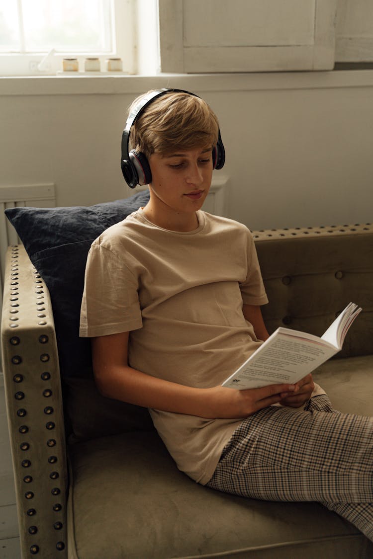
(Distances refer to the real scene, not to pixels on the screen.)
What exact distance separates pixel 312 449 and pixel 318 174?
1095mm

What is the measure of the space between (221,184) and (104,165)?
1.20 ft

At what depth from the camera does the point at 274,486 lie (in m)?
1.04

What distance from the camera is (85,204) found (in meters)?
1.72

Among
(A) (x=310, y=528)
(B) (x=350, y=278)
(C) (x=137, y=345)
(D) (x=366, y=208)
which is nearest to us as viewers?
(A) (x=310, y=528)

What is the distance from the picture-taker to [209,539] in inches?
38.8

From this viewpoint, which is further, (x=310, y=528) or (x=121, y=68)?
(x=121, y=68)

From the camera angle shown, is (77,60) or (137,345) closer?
(137,345)

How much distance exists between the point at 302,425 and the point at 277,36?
1191 millimetres

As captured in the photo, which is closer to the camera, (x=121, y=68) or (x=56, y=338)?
(x=56, y=338)

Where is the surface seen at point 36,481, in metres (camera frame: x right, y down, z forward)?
(-0.28, 0.37, 1.08)

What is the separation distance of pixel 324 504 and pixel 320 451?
0.33ft

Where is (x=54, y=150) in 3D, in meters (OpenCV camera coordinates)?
(-0.37, -0.37, 1.65)

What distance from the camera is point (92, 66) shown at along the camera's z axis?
69.6 inches

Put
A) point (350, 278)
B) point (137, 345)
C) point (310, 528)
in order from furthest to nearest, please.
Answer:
point (350, 278) > point (137, 345) > point (310, 528)

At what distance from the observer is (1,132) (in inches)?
62.5

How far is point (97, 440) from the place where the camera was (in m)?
1.27

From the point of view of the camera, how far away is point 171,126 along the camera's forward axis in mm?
1140

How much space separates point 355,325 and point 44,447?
38.0 inches

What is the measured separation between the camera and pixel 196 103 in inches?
46.2

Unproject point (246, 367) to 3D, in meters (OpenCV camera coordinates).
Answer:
(0.10, 0.15, 0.99)

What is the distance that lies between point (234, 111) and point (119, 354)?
935mm

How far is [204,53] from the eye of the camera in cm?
168
